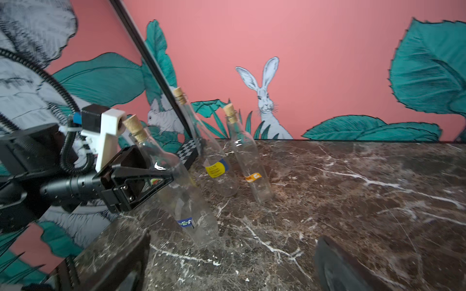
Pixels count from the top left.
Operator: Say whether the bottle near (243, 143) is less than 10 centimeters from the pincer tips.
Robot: No
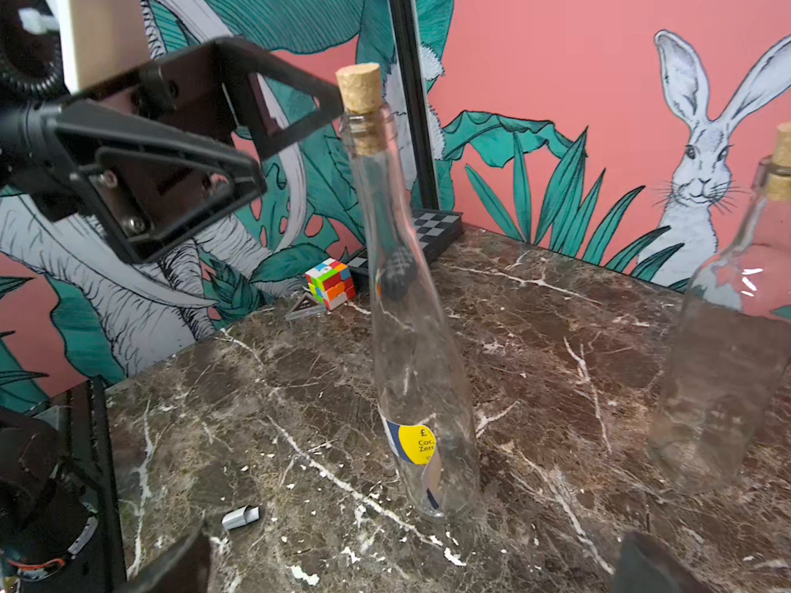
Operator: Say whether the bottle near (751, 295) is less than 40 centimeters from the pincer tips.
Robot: Yes
